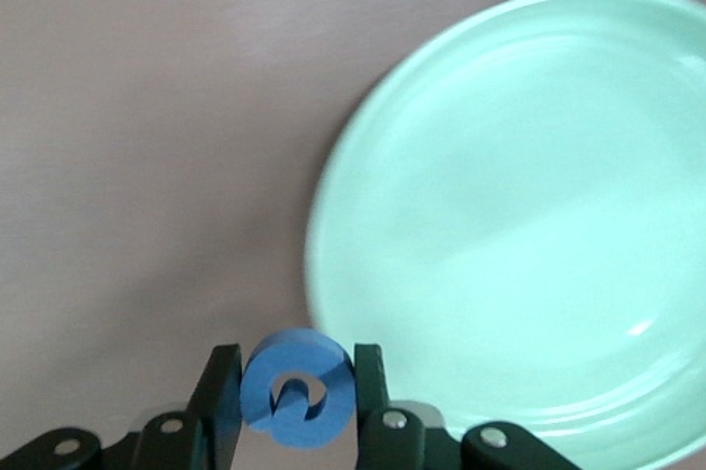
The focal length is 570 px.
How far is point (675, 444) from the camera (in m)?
0.23
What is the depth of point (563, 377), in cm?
24.7
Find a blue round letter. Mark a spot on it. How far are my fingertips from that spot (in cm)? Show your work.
Where the fingertips would meet: at (295, 375), depth ≈ 16.4 cm
Blue round letter: at (296, 389), depth ≈ 15.3 cm
Forward = object depth − fingertip depth = 15.3 − 16.4 = -1.1 cm
Right of the fingertips ≈ 0.1 cm
Down from the fingertips ≈ 0.0 cm
Total distance = √(forward² + right² + down²) = √((-1.1)² + 0.1² + 0.0²) = 1.1 cm
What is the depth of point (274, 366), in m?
0.15
